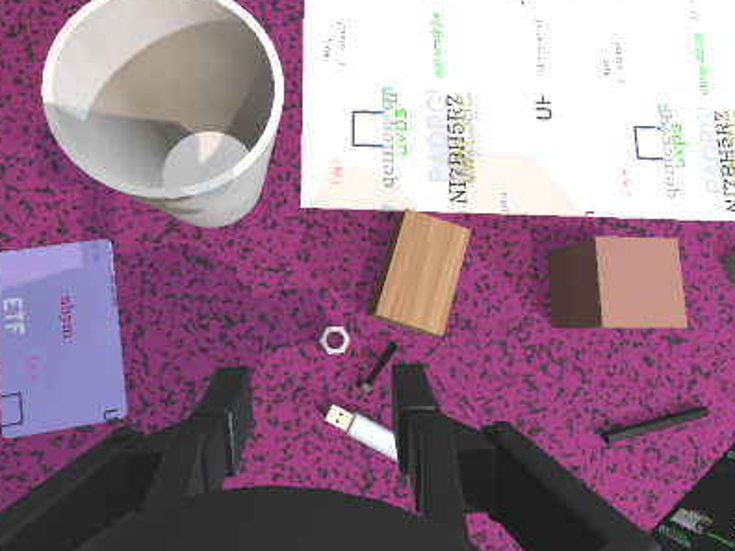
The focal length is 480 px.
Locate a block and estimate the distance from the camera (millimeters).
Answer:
(420, 273), 227 millimeters

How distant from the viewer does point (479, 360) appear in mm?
253

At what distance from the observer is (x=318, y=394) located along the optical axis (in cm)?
23.8

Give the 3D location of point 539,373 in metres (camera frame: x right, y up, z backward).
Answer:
(0.089, -0.051, -0.258)

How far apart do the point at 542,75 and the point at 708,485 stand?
2.280 feet

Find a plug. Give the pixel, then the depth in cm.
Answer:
[362,429], 22.7 cm

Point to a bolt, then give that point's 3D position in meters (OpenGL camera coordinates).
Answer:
(377, 368), at (0.005, -0.045, -0.238)

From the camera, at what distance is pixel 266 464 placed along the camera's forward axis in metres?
0.230

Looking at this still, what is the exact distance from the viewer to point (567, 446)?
256 millimetres

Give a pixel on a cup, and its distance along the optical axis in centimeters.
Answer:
[167,99], 20.5 centimeters

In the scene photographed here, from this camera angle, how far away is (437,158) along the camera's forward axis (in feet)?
0.860

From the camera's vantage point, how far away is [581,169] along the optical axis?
0.276 m

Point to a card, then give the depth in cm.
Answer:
(58, 338), 21.9 cm

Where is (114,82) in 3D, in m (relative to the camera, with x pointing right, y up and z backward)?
(-0.096, 0.073, -0.174)

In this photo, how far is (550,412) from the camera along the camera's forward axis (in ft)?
0.842

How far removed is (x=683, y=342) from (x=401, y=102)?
20.3 centimetres

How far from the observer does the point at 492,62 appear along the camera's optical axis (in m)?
0.275

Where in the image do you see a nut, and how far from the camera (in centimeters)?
[342, 345], 23.6 centimeters
